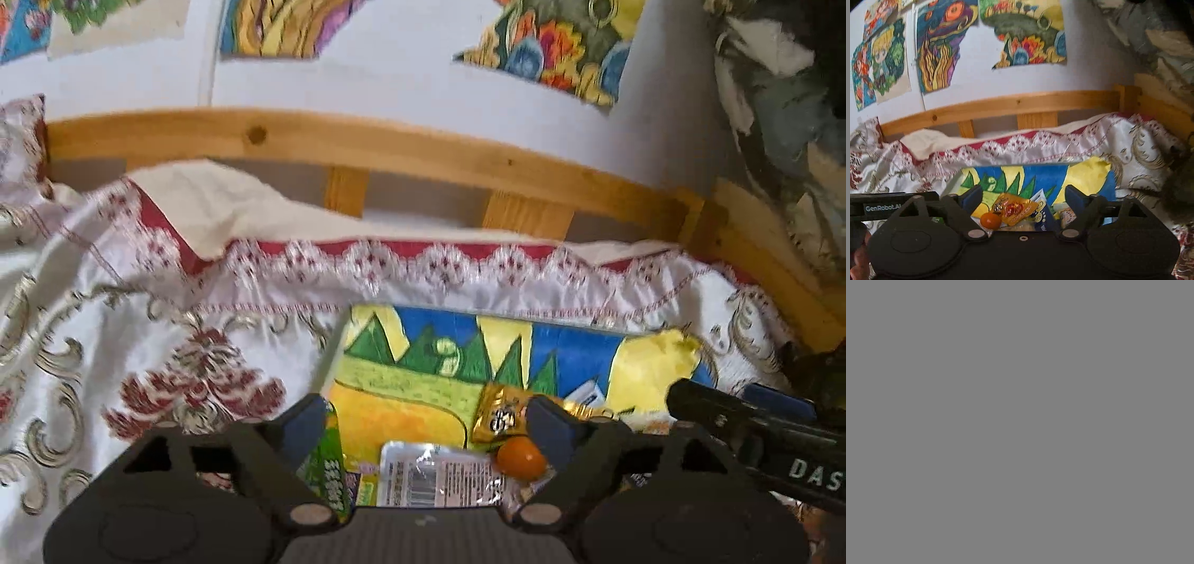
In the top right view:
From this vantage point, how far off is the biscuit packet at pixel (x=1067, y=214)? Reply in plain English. Approximately 222 mm.
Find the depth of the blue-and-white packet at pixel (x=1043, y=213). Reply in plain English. Looks like 236 mm.
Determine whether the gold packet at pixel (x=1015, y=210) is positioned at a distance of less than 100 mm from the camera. no
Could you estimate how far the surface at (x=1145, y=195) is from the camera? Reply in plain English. It's roughly 200 mm from the lens.
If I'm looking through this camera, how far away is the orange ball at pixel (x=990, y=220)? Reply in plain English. It's about 232 mm away.
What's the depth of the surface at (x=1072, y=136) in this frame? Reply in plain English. About 403 mm from the camera.
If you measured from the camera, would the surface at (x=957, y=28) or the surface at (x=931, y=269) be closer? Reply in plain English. The surface at (x=931, y=269) is in front.
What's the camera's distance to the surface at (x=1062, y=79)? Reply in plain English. About 467 mm from the camera.
